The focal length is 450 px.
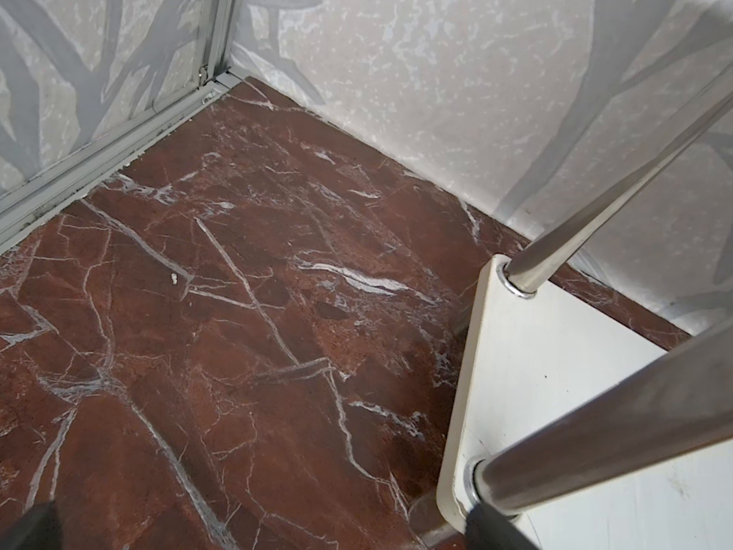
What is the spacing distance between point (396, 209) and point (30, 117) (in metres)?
0.344

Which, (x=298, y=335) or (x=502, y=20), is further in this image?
(x=502, y=20)

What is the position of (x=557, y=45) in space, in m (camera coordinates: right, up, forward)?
(0.169, 0.200, 0.468)

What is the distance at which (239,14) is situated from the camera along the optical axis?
0.513 m

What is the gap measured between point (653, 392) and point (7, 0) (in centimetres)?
40.8

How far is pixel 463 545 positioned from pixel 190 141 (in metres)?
0.366

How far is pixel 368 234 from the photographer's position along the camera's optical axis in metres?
0.428

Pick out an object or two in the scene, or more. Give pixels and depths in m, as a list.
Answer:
- brown floor [184,365]: 0.269 m

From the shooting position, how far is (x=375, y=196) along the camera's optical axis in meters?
0.468

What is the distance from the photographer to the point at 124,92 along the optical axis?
425mm

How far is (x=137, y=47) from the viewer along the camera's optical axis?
1.354ft

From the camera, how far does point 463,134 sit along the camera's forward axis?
1.753 feet

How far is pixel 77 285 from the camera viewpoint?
0.265 m

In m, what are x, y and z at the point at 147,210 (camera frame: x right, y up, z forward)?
(-0.174, 0.048, 0.327)

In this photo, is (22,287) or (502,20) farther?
(502,20)

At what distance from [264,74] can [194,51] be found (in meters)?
0.088

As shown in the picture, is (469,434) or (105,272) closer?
(469,434)

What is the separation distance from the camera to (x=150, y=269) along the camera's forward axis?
0.978 ft
